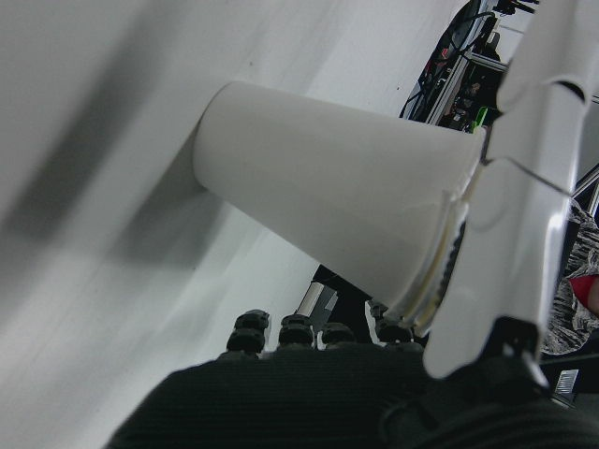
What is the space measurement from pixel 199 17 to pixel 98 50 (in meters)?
0.04

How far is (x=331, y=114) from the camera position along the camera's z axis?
159mm

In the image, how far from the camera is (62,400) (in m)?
0.17

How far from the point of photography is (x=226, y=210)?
0.23 m

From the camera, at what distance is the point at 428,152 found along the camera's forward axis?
13.4cm

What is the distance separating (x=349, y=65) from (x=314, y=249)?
0.21 meters

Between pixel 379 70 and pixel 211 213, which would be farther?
pixel 379 70

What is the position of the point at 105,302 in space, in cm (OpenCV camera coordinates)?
(-7.8, 3.0, 17.3)

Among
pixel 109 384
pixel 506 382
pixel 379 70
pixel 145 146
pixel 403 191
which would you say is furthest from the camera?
pixel 379 70

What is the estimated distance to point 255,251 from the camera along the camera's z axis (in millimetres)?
312

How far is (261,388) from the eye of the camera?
0.09 metres

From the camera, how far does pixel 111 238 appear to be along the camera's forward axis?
0.16 metres

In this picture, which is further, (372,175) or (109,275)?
(109,275)

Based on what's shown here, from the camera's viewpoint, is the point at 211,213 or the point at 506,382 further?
the point at 211,213

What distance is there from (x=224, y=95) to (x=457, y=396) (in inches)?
5.69

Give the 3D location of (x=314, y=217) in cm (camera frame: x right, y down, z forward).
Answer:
(0.5, -0.4, 15.2)

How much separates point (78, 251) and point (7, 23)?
2.96 inches

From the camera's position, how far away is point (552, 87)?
8.0cm

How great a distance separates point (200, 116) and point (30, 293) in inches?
3.50

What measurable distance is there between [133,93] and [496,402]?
0.13 metres

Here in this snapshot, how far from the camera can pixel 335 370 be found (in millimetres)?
94

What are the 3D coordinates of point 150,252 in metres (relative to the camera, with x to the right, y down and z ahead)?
(-0.064, 0.010, 0.186)

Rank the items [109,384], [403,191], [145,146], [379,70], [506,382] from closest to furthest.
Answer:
[506,382] < [403,191] < [145,146] < [109,384] < [379,70]
